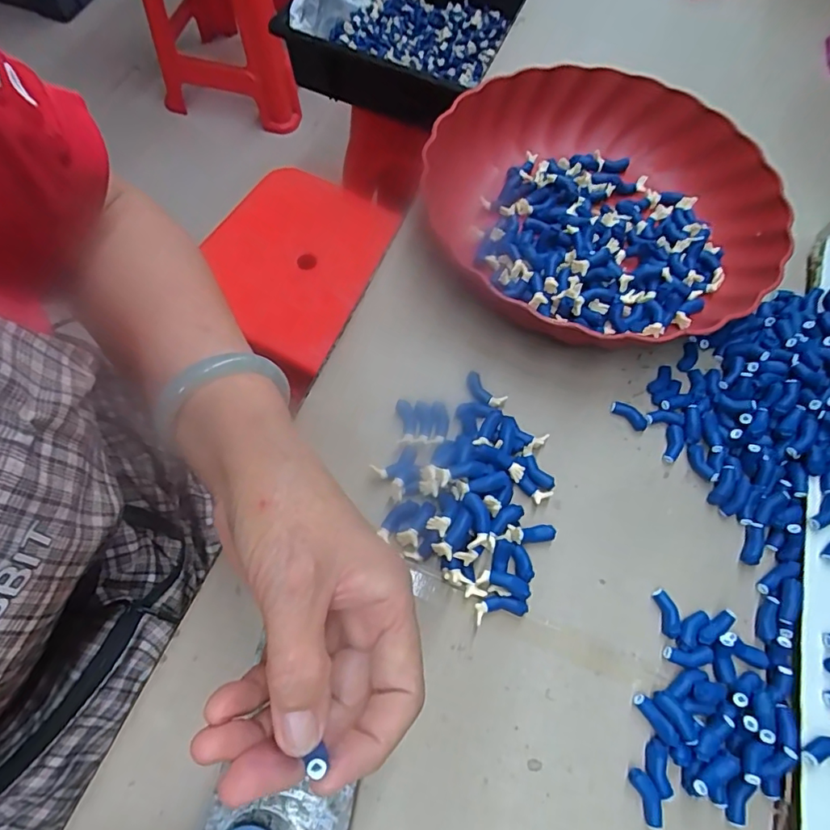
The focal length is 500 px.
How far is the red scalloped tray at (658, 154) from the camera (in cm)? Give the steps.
Edge pixels: (422, 204), (791, 206)
True span ≈ 27.3 cm
Apparent span = √((791 − 422)² + (206 − 204)²) = 369 px
Distance = focal length × true span ÷ apparent span = 500 × 27.3 ÷ 369 = 37.0 cm
